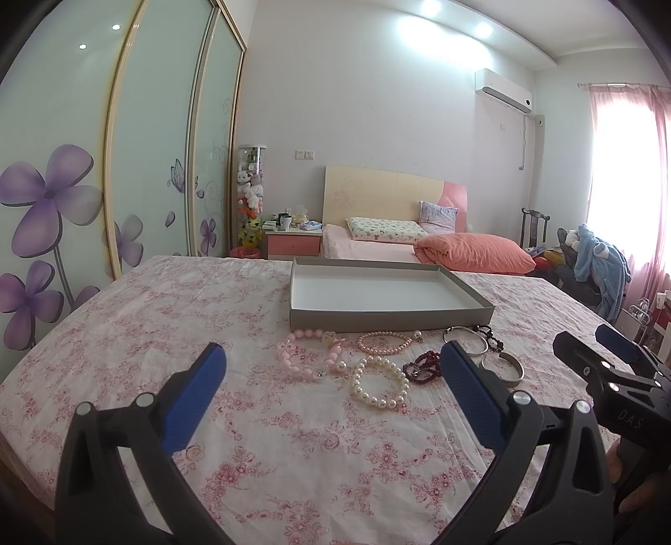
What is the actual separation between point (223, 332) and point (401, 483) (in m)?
0.271

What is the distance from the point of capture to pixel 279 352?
28.7 cm

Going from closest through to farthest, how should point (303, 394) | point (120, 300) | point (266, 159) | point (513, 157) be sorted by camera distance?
1. point (303, 394)
2. point (120, 300)
3. point (266, 159)
4. point (513, 157)

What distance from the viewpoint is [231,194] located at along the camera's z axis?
2.213 m

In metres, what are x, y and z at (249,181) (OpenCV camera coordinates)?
(-0.725, -0.791, 2.025)

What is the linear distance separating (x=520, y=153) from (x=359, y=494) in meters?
3.567

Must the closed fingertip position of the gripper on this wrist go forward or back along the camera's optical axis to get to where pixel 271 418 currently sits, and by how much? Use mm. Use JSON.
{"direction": "forward", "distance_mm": 69}

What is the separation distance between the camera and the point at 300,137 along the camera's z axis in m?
2.123

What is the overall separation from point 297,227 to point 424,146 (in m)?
1.507

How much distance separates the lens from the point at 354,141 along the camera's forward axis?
2185 millimetres

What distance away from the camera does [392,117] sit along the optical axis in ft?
6.950

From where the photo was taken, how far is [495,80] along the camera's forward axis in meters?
1.838

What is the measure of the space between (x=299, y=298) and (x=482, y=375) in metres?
0.360

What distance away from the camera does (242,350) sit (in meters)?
0.284

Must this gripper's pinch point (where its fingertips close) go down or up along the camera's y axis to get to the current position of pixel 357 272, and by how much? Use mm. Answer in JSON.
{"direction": "up", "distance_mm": 37}

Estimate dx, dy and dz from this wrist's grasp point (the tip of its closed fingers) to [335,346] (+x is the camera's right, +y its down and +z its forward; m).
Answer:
(0.002, 0.051, 0.166)

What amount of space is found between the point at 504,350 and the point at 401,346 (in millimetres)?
167

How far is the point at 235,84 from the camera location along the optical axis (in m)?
1.761

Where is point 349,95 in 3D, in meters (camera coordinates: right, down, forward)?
(0.145, -1.677, 2.009)

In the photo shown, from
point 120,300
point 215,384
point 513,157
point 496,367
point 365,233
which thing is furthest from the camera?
point 513,157

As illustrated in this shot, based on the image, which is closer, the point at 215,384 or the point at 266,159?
the point at 215,384

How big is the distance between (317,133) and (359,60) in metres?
0.913

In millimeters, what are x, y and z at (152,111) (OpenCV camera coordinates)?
(-856, -760, 797)

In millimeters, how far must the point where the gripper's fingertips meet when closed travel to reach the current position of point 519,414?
95

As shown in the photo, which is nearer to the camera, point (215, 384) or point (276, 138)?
point (215, 384)

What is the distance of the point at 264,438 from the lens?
17.8cm

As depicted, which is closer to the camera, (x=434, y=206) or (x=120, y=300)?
(x=120, y=300)
